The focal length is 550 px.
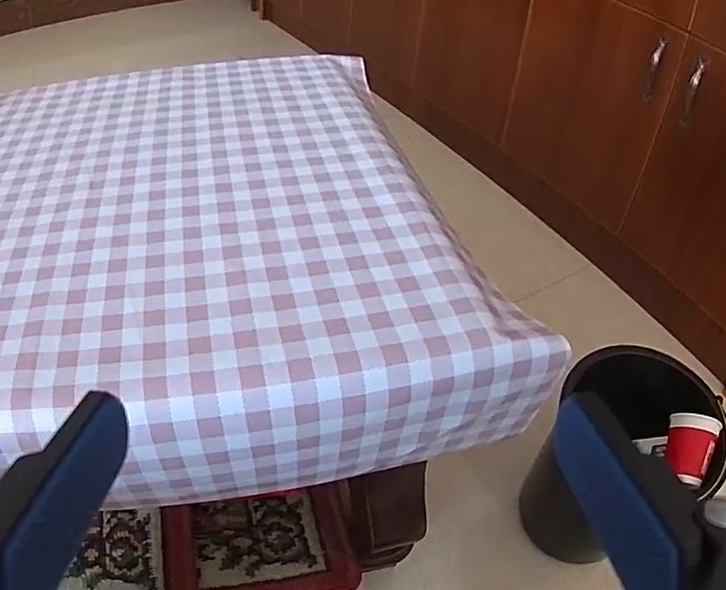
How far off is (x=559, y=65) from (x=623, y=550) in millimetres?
1138

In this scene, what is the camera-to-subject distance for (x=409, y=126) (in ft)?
5.01

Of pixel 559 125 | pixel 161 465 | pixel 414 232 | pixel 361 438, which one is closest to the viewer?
pixel 161 465

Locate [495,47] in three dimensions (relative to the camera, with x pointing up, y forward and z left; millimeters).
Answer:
(571, 1160, -317)

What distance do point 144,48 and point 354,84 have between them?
5.491 ft

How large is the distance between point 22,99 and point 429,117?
3.719 feet

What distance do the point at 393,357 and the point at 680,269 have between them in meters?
0.85

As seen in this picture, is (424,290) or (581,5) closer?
(424,290)

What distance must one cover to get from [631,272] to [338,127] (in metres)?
0.79

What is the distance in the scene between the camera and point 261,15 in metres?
2.20

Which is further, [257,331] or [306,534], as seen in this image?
[306,534]

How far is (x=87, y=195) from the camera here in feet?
1.42

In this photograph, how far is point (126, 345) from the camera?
0.32 meters

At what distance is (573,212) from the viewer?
3.761ft

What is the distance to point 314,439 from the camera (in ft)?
1.11

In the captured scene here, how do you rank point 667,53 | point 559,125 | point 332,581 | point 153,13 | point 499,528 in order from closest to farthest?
point 332,581 < point 499,528 < point 667,53 < point 559,125 < point 153,13

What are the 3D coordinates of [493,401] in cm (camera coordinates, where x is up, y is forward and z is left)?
(-7.5, 37.0, -9.1)

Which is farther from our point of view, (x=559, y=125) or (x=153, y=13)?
(x=153, y=13)

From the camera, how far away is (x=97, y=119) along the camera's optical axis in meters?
0.54

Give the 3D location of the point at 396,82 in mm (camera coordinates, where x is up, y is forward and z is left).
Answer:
(631, 1550, -104)

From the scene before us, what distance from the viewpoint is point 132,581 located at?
508mm

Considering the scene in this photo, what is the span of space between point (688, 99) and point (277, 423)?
34.50 inches

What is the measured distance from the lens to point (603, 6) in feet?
2.85
